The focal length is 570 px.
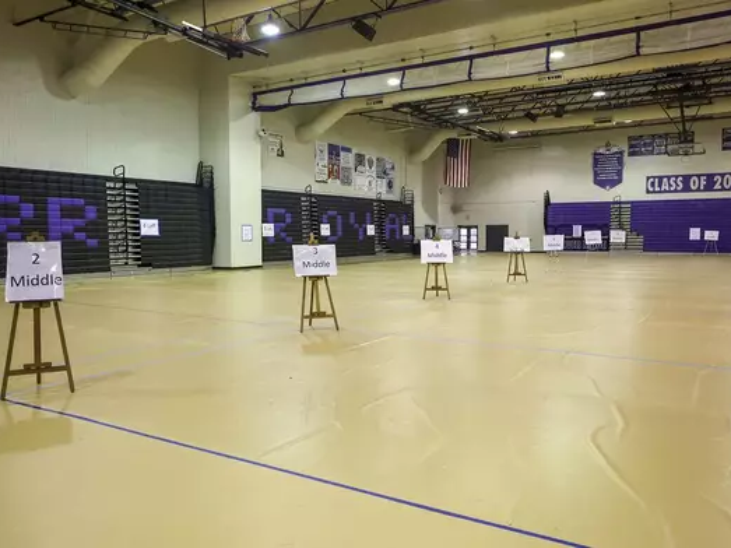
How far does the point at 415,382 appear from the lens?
13.6 ft

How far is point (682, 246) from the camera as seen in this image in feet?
85.2

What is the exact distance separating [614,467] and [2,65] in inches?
548

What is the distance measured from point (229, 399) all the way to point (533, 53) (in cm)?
1153

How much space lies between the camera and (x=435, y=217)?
29281 millimetres

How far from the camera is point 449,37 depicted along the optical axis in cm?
1249

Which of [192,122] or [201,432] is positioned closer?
[201,432]

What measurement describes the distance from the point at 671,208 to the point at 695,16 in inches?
674

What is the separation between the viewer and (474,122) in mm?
24360

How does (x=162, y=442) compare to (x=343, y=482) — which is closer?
(x=343, y=482)

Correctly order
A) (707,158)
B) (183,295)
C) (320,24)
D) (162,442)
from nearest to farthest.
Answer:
(162,442), (183,295), (320,24), (707,158)

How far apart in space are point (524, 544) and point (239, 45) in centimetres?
1191

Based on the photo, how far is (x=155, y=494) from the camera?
235 cm

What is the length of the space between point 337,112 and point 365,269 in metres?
5.45

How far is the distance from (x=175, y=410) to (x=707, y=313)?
7.04m

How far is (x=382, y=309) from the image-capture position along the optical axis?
8146 mm

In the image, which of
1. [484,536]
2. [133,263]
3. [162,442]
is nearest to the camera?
[484,536]

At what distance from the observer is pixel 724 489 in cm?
238

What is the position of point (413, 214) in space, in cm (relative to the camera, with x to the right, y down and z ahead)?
(223, -279, 2679)

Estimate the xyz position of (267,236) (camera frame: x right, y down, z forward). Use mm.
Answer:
(-3197, -1209, 18513)

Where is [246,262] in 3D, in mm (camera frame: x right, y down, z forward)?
(-3623, -362, 17272)

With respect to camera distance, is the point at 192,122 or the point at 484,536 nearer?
the point at 484,536

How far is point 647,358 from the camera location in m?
4.90
